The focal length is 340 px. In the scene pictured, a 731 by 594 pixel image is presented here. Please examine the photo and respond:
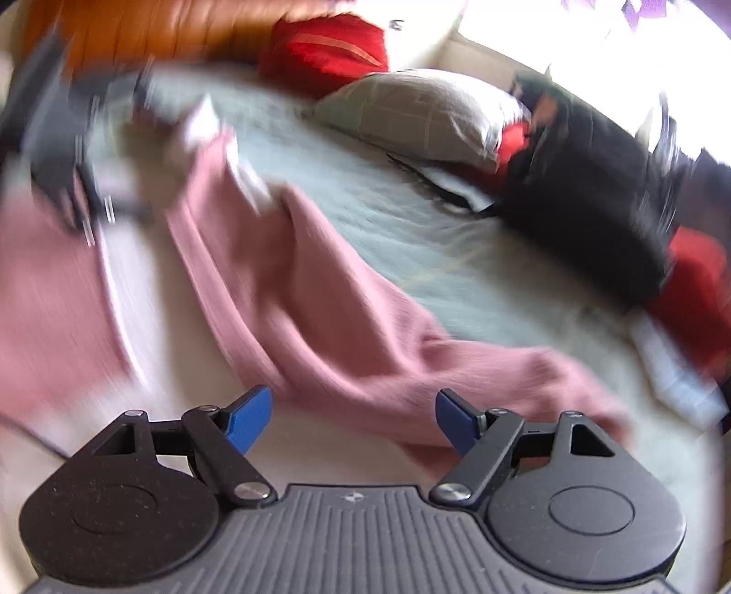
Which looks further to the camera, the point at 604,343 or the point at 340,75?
the point at 340,75

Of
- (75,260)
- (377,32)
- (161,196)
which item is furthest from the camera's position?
(377,32)

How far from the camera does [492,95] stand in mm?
766

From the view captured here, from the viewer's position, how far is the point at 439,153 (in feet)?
1.98

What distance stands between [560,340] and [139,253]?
436mm

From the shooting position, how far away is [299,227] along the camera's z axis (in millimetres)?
265

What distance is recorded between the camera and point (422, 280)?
334 millimetres

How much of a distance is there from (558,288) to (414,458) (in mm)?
387

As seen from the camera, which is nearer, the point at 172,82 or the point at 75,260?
the point at 75,260

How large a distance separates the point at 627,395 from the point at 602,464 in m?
0.40

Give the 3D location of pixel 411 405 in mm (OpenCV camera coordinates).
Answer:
(31, 49, 176)

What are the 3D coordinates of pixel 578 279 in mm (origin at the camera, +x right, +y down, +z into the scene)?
(388, -60, 493)

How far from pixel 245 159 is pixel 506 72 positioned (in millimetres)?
2410

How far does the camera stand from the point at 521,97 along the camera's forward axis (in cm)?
139.9

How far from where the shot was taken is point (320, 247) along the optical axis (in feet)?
0.81

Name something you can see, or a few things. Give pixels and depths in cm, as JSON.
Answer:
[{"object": "pale green bedspread", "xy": [366, 192], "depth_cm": 45.4}]

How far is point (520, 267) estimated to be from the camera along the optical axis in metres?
0.44

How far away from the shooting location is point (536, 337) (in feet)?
1.08
